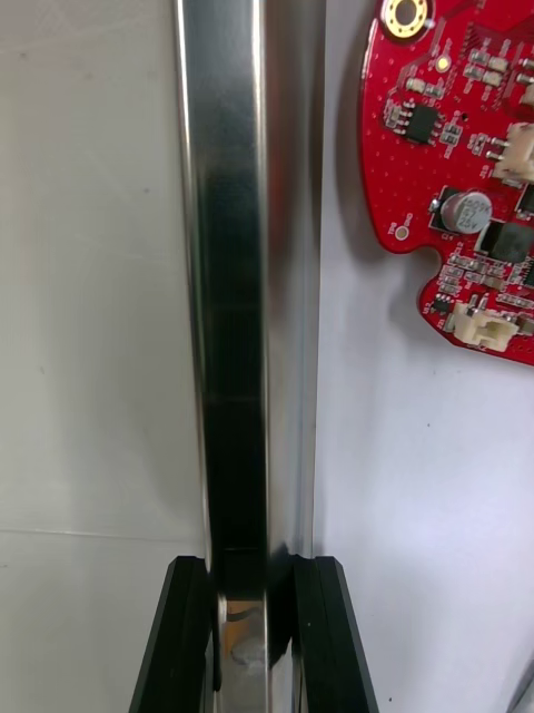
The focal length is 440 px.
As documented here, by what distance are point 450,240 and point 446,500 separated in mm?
62

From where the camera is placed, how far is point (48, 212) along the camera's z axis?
3.57 inches

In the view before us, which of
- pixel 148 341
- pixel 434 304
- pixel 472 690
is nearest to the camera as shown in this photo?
pixel 434 304

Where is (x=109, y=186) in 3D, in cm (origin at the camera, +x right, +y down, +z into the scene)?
(-3.0, -3.4, 8.8)

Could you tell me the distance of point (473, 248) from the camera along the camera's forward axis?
0.075 metres

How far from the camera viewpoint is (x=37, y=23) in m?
0.079

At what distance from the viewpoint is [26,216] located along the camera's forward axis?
0.300 ft

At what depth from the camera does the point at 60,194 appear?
0.089 meters

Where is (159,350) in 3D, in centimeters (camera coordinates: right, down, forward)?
(-2.2, -0.1, 9.9)

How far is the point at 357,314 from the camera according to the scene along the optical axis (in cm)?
9.0

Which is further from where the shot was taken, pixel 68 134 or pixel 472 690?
pixel 472 690

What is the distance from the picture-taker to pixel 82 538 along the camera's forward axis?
0.392 ft

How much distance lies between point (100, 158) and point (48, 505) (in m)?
0.088

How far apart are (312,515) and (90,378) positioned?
6.2 centimetres

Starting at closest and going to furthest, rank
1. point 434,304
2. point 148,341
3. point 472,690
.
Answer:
point 434,304
point 148,341
point 472,690

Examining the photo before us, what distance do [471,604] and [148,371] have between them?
0.332 ft

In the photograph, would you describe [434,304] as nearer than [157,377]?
Yes

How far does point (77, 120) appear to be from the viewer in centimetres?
8.4

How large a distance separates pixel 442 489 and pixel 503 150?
0.235ft

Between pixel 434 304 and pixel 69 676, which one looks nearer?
pixel 434 304

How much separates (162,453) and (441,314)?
0.232 ft

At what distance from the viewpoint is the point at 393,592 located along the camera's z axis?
0.113m

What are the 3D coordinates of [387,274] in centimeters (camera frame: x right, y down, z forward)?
(2.6, -1.6, 8.6)
